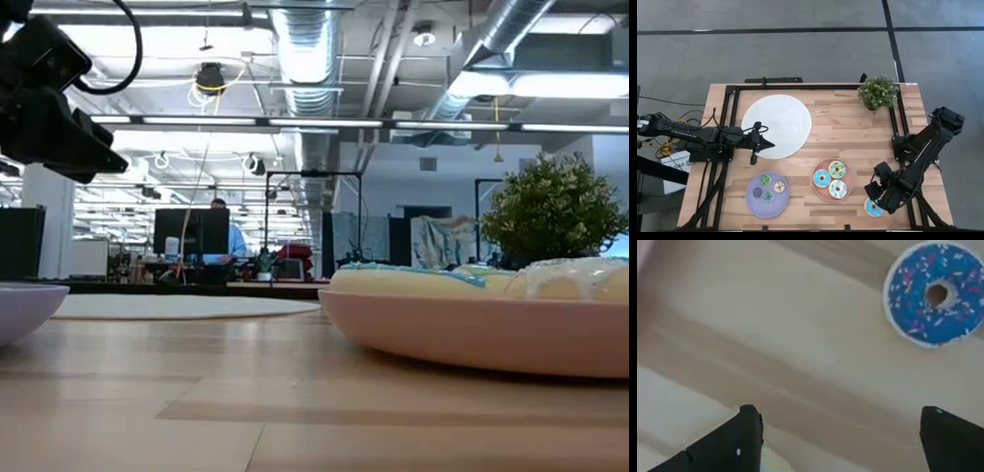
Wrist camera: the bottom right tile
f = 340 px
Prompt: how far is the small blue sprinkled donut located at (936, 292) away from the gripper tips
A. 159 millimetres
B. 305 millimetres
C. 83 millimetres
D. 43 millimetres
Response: C

